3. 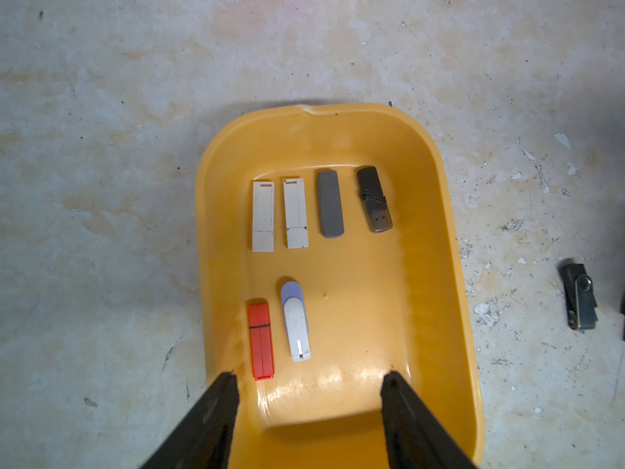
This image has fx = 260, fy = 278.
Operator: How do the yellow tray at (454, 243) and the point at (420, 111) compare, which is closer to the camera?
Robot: the yellow tray at (454, 243)
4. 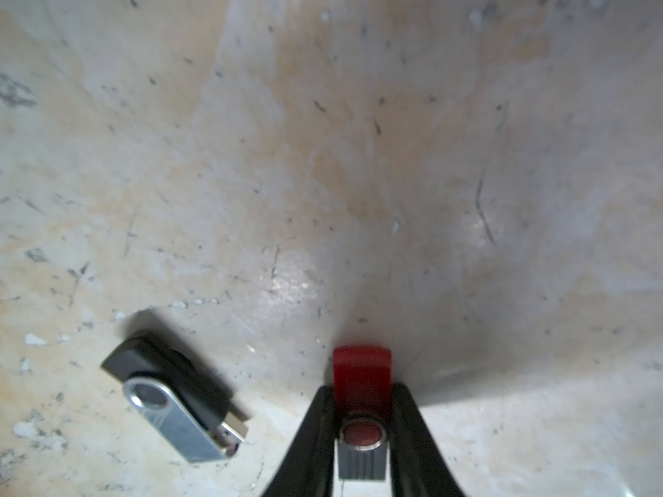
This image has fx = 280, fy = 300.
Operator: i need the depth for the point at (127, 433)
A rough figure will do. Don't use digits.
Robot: twelve centimetres
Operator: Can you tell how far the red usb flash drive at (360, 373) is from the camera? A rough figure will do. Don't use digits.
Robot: eight centimetres
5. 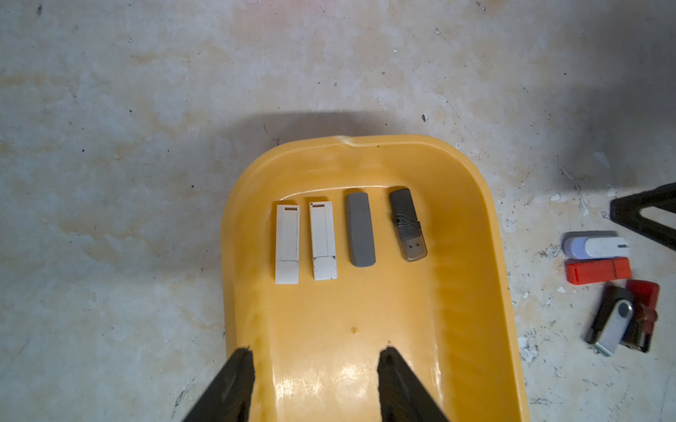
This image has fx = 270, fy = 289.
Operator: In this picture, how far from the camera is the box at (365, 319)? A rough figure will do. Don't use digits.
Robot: twenty-two centimetres
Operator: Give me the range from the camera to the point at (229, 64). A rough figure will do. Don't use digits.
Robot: twenty-two centimetres
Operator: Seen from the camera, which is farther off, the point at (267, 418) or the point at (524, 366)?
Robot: the point at (524, 366)
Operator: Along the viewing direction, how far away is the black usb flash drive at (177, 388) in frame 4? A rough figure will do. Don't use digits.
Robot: nine centimetres
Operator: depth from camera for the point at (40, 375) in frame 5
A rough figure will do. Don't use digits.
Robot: eighteen centimetres
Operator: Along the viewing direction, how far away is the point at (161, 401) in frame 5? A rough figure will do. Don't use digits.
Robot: nineteen centimetres
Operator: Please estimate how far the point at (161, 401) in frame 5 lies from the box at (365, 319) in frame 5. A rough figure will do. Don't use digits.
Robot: sixteen centimetres
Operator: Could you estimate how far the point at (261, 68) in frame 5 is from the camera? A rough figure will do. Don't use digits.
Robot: twenty-three centimetres
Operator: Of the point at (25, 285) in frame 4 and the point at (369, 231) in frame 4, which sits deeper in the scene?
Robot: the point at (25, 285) in frame 4
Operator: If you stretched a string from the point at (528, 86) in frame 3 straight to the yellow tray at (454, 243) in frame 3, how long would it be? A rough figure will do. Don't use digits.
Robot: twenty-one centimetres
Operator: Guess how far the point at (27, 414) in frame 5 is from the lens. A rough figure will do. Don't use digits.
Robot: eighteen centimetres
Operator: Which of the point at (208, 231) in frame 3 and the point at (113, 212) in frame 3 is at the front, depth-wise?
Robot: the point at (208, 231) in frame 3
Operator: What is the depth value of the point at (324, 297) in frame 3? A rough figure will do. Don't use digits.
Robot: twenty-two centimetres
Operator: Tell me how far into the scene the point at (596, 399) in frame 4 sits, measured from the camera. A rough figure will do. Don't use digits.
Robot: eight centimetres
